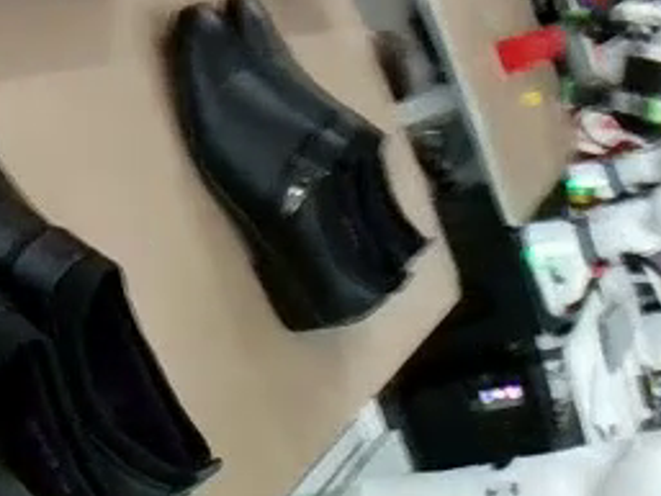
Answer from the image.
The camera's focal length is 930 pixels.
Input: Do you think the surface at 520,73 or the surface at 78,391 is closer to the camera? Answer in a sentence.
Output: Between the surface at 520,73 and the surface at 78,391, the lens is nearest to the surface at 78,391.
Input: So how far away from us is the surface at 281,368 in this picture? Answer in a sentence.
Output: The estimated depth of the surface at 281,368 from the camera is 71.0 centimeters.
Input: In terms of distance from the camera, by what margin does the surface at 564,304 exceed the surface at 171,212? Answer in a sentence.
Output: Relative to the camera, the surface at 564,304 is deeper than the surface at 171,212 by 144.0 centimeters.
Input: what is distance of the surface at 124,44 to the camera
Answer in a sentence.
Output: The distance between the lens and the surface at 124,44 is 65.0 centimeters.
